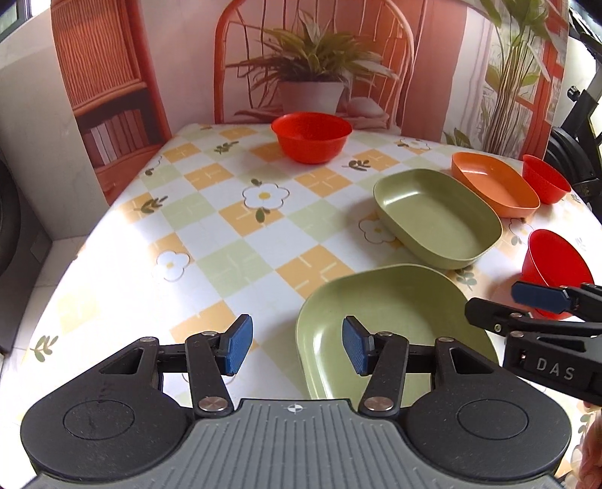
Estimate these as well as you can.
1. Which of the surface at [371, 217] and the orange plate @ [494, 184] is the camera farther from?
the orange plate @ [494, 184]
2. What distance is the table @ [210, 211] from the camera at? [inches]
around 13.2 inches
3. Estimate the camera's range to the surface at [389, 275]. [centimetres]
around 21.8 centimetres
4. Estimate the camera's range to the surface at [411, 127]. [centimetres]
around 59.8 centimetres
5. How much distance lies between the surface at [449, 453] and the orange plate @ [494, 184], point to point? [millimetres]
around 493 millimetres
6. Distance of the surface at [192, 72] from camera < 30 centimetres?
nope
